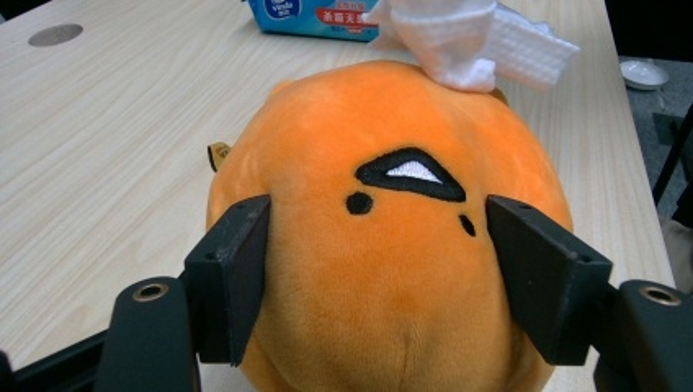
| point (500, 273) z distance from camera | 8.7 cm |
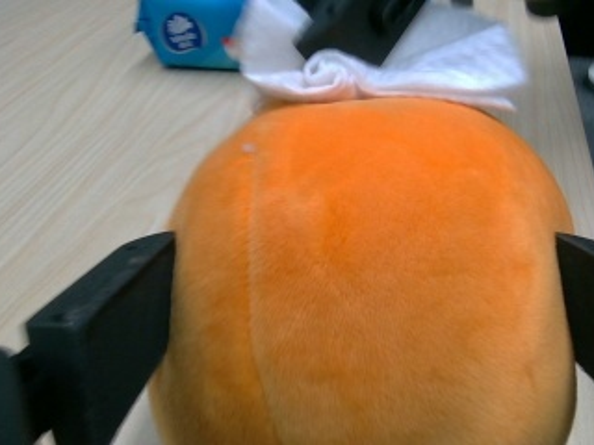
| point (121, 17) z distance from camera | 41.0 cm |
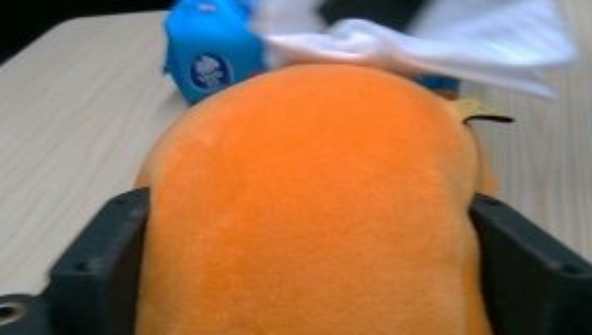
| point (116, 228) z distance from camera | 7.6 cm |
